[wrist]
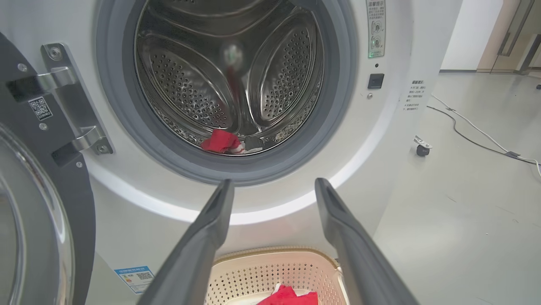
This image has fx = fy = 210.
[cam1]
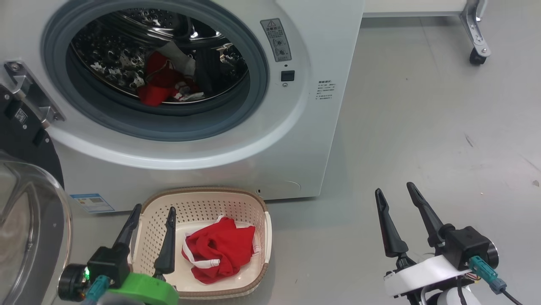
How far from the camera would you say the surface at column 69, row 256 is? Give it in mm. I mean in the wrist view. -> approx. 148 millimetres
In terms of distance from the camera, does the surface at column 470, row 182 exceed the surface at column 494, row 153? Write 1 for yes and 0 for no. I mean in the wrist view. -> 0
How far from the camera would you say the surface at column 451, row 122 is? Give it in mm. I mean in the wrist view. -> approx. 1219 millimetres
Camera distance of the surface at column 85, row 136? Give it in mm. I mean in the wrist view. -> approx. 225 millimetres
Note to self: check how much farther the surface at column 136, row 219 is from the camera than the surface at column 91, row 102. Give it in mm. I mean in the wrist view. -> approx. 78 millimetres
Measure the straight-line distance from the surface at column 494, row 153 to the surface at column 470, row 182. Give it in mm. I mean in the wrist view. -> approx. 348 millimetres
